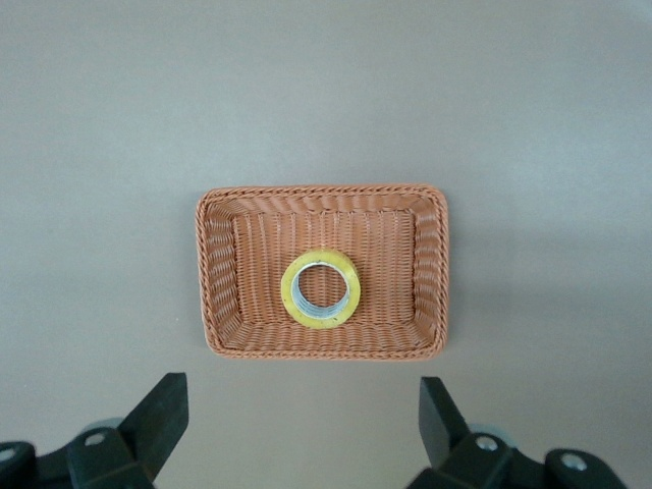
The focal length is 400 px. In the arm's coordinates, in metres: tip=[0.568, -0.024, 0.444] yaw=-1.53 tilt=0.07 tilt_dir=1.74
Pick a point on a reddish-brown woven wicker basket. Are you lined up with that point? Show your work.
Reddish-brown woven wicker basket: pixel (428, 267)
Spot straight below the gripper: (340, 266)
Gap right in the picture ~ 0.123 m
Gap up in the picture ~ -0.005 m
Picture right, in the arm's axes = (cos(yaw), sin(yaw)) = (cos(-1.53), sin(-1.53)) = (0.041, -0.999)
Picture up, in the arm's axes = (-sin(yaw), cos(yaw)) = (0.999, 0.041)
Move = gap right * picture right + gap up * picture up = 0.123 * (0.041, -0.999) + (-0.005) * (0.999, 0.041) = (0.000, -0.123) m
New position = tip + move = (0.568, -0.024) + (0.000, -0.123) = (0.568, -0.147) m
Length of the move = sqrt(0.000**2 + (-0.123)**2) = 0.123 m
Lined up (within 0.02 m)? 0.123 >= 0.02, so no
